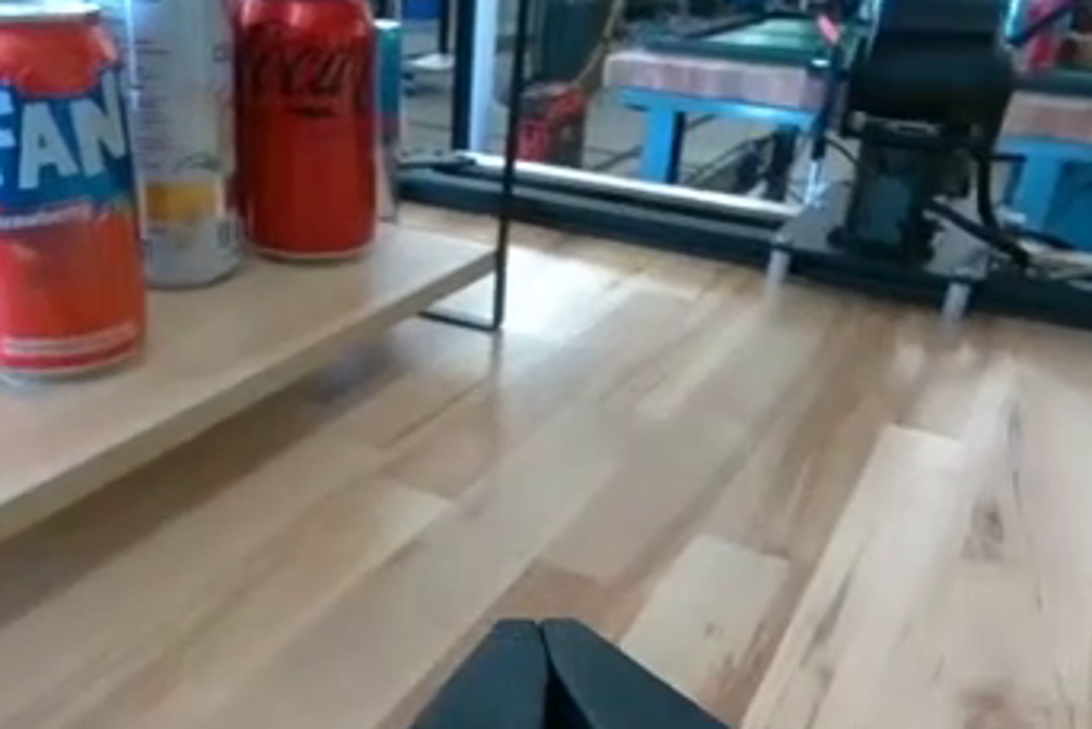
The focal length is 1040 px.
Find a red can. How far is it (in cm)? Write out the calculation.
Location: (20, 81)
Edges: (11, 1), (61, 373)
Size in pixels = √((61 − 11)² + (373 − 1)²) = 375 px
Real size ≈ 11.8 cm
Distance = focal length × real size ÷ size in pixels = 1040 × 11.8 ÷ 375 = 32.7 cm
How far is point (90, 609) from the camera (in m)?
0.328
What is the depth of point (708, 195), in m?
0.784
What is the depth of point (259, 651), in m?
0.314
